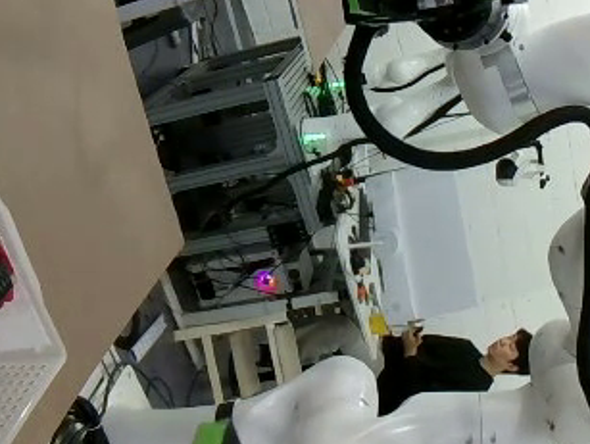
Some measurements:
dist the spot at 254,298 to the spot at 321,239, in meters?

0.480 meters

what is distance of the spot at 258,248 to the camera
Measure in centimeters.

286.0 centimeters

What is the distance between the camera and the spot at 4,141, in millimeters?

677 millimeters

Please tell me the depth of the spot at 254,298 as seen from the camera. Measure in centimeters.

298.8 centimeters

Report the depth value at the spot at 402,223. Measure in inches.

90.0 inches

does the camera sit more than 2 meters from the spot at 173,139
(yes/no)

yes

